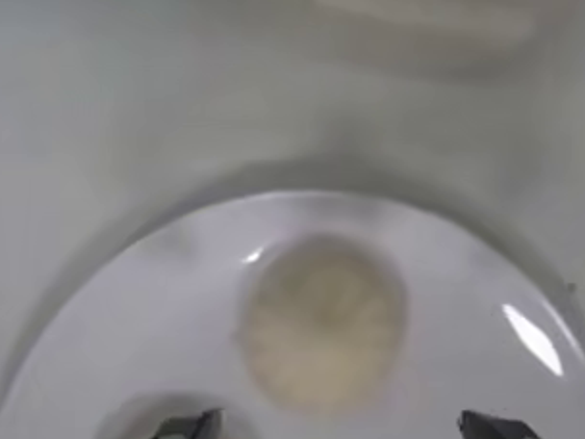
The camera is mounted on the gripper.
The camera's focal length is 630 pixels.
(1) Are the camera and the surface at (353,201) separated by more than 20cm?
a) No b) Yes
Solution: b
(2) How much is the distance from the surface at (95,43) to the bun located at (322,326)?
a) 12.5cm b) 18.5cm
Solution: b
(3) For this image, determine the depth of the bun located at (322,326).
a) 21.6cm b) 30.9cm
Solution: b
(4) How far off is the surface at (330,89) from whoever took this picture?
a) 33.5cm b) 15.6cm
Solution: a
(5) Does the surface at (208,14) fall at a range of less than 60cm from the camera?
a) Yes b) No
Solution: a
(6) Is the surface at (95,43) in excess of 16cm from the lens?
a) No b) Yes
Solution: b
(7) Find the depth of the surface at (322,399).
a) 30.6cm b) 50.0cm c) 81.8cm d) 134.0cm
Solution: a
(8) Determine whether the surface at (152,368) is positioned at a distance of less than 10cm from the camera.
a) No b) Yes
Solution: a
